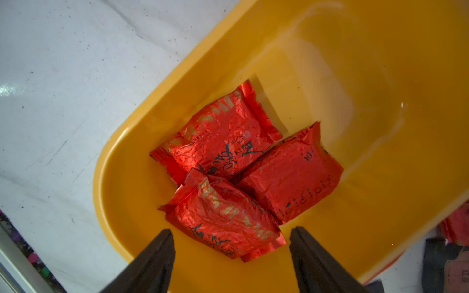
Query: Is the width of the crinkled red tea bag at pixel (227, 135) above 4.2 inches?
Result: no
